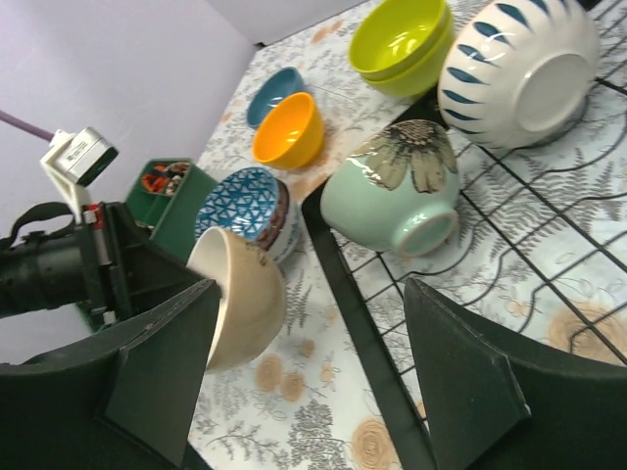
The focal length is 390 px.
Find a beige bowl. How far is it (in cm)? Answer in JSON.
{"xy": [251, 315], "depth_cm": 26.5}
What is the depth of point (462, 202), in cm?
34.5
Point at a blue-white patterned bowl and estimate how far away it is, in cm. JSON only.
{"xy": [519, 69], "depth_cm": 24.5}
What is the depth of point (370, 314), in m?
0.357
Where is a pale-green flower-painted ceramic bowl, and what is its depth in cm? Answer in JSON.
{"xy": [388, 200], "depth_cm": 26.7}
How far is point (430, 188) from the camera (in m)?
0.269
